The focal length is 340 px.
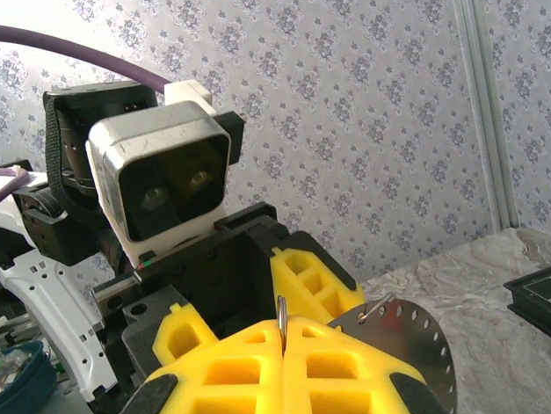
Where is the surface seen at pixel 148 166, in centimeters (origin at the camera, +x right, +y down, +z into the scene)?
(-4.2, -1.3, 11.3)

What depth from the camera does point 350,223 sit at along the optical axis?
2.509 ft

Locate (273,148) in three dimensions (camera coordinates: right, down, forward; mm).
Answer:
(-3, -120, 712)

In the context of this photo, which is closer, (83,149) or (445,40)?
(83,149)

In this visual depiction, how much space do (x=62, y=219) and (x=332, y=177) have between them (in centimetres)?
58.0

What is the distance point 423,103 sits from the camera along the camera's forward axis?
72.4 cm

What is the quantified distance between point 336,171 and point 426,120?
22.5 cm

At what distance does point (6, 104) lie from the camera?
25.21 inches

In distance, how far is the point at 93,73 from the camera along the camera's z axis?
0.644 metres

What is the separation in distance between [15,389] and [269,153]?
0.651 metres

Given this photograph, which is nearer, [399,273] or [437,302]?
[437,302]

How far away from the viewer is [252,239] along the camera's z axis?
16.0cm

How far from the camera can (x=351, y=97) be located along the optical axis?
0.706m

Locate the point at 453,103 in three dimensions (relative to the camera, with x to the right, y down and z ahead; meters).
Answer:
(0.385, -0.224, 0.730)

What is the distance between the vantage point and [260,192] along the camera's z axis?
72.8cm

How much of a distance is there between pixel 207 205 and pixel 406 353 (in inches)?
3.84

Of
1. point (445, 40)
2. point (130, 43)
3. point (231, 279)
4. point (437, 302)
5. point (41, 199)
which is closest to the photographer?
point (231, 279)

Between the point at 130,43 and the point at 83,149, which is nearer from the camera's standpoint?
the point at 83,149

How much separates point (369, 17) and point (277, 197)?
40.6 centimetres

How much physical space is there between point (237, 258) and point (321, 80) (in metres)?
0.607

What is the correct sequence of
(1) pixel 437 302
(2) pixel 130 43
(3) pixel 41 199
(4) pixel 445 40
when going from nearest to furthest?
1. (3) pixel 41 199
2. (1) pixel 437 302
3. (2) pixel 130 43
4. (4) pixel 445 40

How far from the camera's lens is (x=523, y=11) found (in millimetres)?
586

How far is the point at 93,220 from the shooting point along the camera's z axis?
0.723 feet
